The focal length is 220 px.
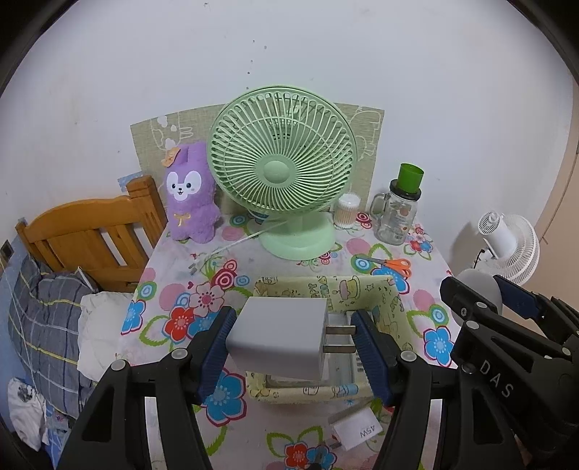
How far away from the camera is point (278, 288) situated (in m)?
0.302

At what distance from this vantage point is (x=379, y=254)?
46.5 centimetres

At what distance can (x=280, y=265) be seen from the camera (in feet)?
1.451

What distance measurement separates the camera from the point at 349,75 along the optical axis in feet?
1.119

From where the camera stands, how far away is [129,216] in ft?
1.604

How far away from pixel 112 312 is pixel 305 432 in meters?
0.494

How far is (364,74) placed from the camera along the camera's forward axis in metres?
0.336

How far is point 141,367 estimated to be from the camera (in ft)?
0.206

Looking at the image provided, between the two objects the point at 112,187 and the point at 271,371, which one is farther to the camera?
the point at 112,187

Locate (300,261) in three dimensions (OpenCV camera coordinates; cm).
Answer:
(1.6, 1.8, 44.9)

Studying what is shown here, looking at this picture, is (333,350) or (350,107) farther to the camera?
(350,107)

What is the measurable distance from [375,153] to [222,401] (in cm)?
58.6

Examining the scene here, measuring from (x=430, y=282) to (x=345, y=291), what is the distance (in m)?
0.238

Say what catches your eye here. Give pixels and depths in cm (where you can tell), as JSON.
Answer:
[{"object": "purple plush", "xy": [190, 191], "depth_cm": 41.8}, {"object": "fabric box", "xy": [325, 288], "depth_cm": 30.5}, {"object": "cotton swab tub", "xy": [347, 211], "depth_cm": 49.3}, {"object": "green cup", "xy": [411, 177], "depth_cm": 37.3}, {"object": "green fan", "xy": [283, 159], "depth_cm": 26.1}, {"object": "glass jar", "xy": [396, 217]}]

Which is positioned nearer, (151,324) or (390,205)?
(151,324)

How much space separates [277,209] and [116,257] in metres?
0.699

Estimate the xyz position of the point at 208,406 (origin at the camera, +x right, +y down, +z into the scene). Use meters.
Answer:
(-0.119, 0.219, 0.245)

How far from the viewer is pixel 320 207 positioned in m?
0.356
